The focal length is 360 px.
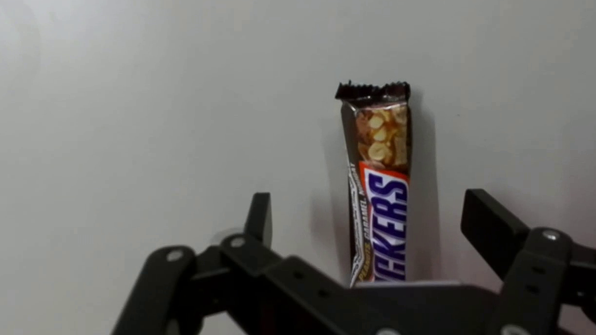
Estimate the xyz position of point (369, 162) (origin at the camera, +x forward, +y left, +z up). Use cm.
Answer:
(15.6, -3.1, 0.2)

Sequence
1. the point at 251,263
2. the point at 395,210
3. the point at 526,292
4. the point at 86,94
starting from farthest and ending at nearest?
the point at 86,94
the point at 395,210
the point at 251,263
the point at 526,292

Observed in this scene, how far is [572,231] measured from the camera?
0.605 ft

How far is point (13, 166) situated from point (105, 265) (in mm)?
70

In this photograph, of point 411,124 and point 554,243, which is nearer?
point 554,243

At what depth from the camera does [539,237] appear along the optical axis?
4.35 inches

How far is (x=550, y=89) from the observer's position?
6.61 inches

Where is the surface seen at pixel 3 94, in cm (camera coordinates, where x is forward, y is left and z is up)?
(17.9, 14.7, 3.7)

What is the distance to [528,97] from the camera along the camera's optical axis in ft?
0.555

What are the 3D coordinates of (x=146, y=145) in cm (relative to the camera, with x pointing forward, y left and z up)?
(18.2, 7.7, 1.1)

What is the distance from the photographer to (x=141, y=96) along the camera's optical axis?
0.579 ft

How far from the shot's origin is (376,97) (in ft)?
0.516

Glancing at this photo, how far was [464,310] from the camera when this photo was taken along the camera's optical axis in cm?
8.4

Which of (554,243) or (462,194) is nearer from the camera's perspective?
(554,243)

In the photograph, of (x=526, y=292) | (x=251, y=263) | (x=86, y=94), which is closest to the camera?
(x=526, y=292)

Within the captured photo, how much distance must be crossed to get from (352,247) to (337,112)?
72 millimetres

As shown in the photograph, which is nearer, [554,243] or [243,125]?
[554,243]

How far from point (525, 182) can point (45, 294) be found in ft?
0.882

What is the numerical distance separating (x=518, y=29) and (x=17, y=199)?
0.872 feet

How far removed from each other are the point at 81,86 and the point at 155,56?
0.041m

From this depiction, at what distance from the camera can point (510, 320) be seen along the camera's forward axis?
2.82 inches

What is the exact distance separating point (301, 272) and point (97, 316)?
0.177 metres

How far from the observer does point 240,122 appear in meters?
0.178
